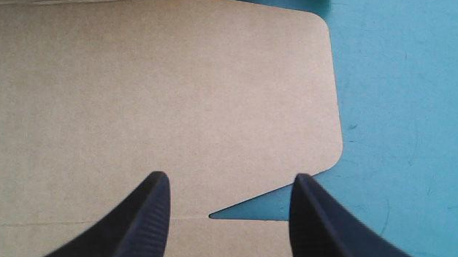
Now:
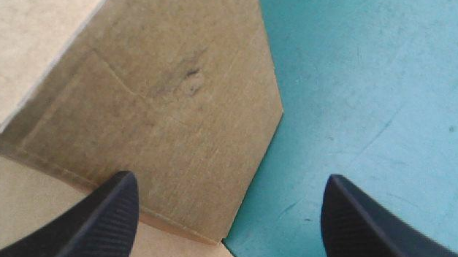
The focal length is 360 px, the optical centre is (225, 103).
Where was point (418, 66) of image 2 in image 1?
out of view
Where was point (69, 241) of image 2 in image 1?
on the gripper
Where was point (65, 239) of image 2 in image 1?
on the gripper
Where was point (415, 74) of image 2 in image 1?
out of view
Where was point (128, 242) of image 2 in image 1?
on the gripper
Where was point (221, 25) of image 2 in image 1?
out of view
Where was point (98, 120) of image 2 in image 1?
out of view
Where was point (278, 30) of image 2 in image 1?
out of view
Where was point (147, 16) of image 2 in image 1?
out of view
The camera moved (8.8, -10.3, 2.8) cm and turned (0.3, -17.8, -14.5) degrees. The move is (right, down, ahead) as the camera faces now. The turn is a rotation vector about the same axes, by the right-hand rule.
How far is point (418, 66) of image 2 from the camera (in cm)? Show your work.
Match in image 1: out of view, so can't triangulate
Depth ≈ 24.8 cm
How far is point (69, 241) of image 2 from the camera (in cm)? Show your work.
Match in image 1: it moves with the camera, so can't triangulate
Depth ≈ 7.7 cm
